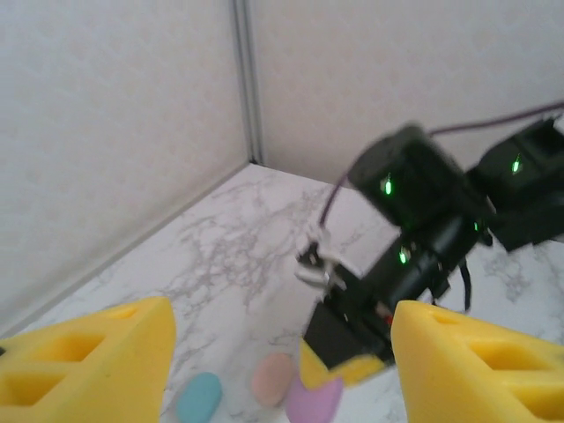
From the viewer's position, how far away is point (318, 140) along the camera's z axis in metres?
0.829

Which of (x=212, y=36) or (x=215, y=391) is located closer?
(x=215, y=391)

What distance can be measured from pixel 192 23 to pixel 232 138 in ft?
0.915

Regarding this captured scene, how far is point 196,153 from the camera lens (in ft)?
2.525

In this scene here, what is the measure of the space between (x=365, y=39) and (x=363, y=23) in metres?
0.028

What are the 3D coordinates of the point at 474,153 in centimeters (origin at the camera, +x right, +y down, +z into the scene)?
(37.2, -10.9, 65.2)

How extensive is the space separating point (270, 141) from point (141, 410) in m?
0.871

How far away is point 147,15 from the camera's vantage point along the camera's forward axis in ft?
1.888

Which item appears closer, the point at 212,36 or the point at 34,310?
the point at 34,310

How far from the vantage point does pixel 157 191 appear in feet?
2.320

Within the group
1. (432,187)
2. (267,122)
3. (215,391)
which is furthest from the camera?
(267,122)

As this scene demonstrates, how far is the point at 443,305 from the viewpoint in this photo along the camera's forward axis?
0.496m

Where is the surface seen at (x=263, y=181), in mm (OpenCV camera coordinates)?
(-39, -70, 818)

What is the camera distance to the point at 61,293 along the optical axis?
1.849ft

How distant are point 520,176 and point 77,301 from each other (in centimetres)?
60.4

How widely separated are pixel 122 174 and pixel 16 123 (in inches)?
7.36

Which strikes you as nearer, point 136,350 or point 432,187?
point 136,350

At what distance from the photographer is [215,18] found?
0.708 meters

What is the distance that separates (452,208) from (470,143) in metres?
0.452

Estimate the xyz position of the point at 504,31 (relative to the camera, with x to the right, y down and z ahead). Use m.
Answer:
(0.353, -0.282, 0.535)

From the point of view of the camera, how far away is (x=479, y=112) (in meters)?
0.611

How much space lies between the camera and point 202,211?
731 mm

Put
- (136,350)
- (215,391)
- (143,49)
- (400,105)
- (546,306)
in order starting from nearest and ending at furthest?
(136,350) → (215,391) → (546,306) → (143,49) → (400,105)
